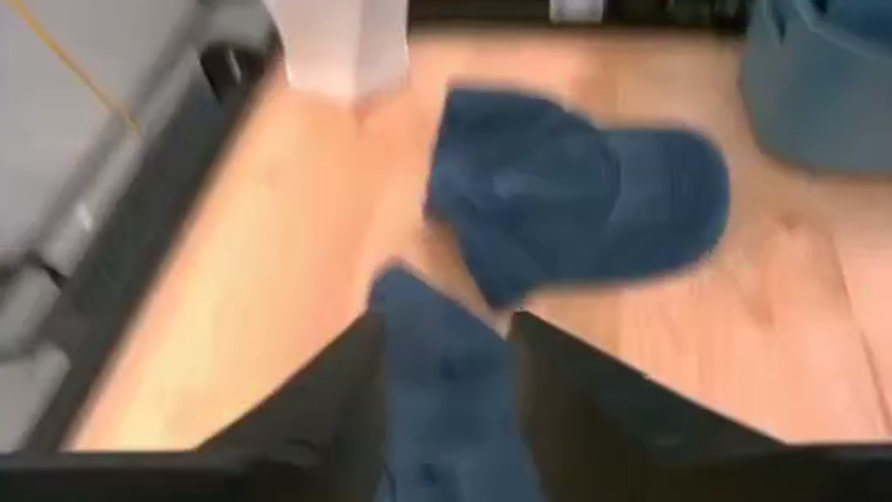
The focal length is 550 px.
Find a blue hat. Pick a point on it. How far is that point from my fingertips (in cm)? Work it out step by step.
Where the fingertips would meet: at (440, 329), depth ~ 11.0 cm
Blue hat: at (574, 202), depth ~ 36.6 cm
Forward = object depth - fingertip depth = 36.6 - 11.0 = 25.6 cm
Right of the fingertips ~ 11.4 cm
Down from the fingertips ~ -4.0 cm
Straight-line distance = sqrt(forward**2 + right**2 + down**2) = sqrt(25.6**2 + 11.4**2 + (-4.0)**2) = 28.3 cm
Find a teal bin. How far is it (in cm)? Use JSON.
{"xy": [835, 123], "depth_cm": 36.8}
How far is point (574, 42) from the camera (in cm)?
54.1
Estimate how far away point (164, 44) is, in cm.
234.1
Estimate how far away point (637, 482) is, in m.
0.059
